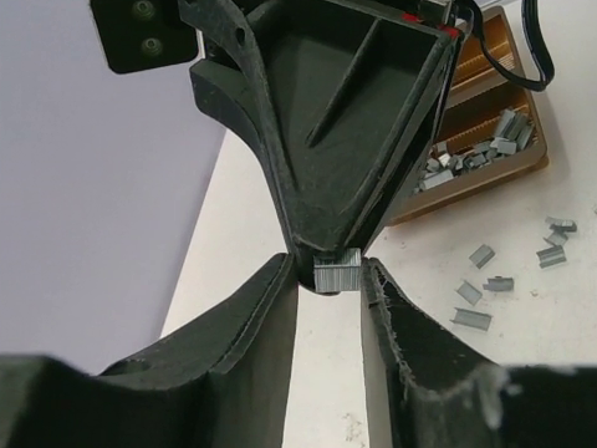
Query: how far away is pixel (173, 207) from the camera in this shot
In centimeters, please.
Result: 85.1 cm
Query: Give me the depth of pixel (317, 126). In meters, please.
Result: 0.159 m
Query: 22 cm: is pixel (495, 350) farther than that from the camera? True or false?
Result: true
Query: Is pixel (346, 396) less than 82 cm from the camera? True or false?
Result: true
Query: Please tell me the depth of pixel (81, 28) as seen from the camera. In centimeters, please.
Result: 77.0 cm
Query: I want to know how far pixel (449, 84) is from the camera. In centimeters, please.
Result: 18.5 cm
